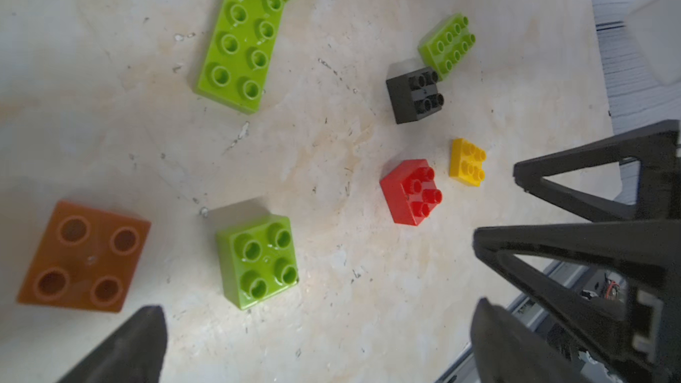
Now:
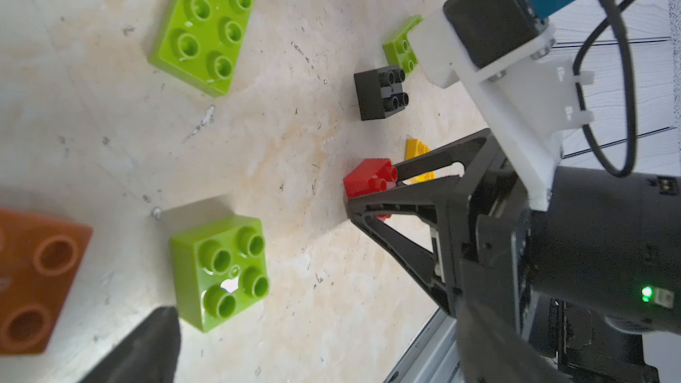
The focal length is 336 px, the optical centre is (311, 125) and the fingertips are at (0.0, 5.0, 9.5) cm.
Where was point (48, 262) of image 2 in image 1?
[119, 246]
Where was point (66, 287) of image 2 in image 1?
[133, 265]
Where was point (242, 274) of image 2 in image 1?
[273, 263]
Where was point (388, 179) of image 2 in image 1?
[423, 179]
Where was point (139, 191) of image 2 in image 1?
[190, 194]
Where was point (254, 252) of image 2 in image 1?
[282, 244]
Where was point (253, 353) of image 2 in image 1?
[293, 336]
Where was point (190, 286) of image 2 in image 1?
[230, 271]
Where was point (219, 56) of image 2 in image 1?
[247, 80]
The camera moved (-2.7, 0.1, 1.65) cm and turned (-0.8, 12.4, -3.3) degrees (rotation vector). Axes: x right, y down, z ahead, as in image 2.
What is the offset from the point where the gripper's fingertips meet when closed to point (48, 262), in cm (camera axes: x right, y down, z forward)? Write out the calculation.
Same point in image 1: (119, 246)
Lens distortion: small
Corrected for the turn = (119, 246) rotated by (0.8, -12.4, 3.3) degrees = (0, 246)
Parallax in x = 0 - 48 = -48 px
Pixels from centre = 0 - 311 = -311 px
Depth = (focal length × move right - pixels from centre × move ahead) / parallax = (336 × (-2.7) - (-311) × 1.65) / (-48) = (-907.2 - (-513.15)) / (-48) = -394.05 / (-48) = 8.2 cm
Right of the camera ≈ -6.5 cm
Down from the camera ≈ 3.1 cm
Offset = (right, down, depth) - fingertips = (-6.5, 3.1, 8.2) - (0.0, 5.0, 9.5) = (-6.5, -1.9, -1.3) cm
Would the fingertips close on that exact spot? no
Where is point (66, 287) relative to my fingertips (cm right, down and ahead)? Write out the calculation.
Same point in image 1: (133, 265)
Lens distortion: small
Corrected for the turn = (133, 265) rotated by (0.8, -12.4, 3.3) degrees = (18, 267)
Parallax in x = 18 - 66 = -48 px
Pixels from centre = 18 - 311 = -293 px
Depth = (focal length × move right - pixels from centre × move ahead) / parallax = (336 × (-2.7) - (-293) × 1.65) / (-48) = (-907.2 - (-483.45)) / (-48) = -423.75 / (-48) = 8.8 cm
Right of the camera ≈ -6.5 cm
Down from the camera ≈ 4.0 cm
Offset = (right, down, depth) - fingertips = (-6.5, 4.0, 8.8) - (0.0, 5.0, 9.5) = (-6.5, -1.0, -0.7) cm
Would the fingertips close on that exact spot? no
